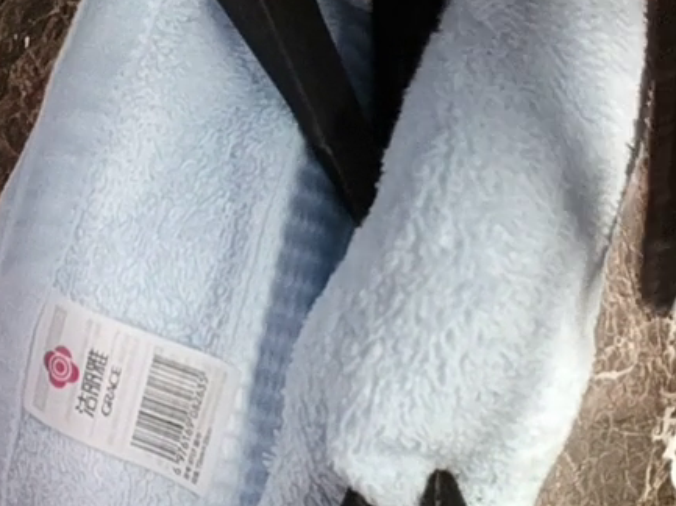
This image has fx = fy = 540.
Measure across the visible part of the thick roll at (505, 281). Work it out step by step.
Actual size ≈ 4.1 cm
Endpoints: (356, 232), (597, 312)
Size in the image = sqrt((597 - 356)^2 + (312 - 232)^2) = 254 px
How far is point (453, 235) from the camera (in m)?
0.073
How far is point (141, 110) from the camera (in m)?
0.106
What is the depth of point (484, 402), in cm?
7.4
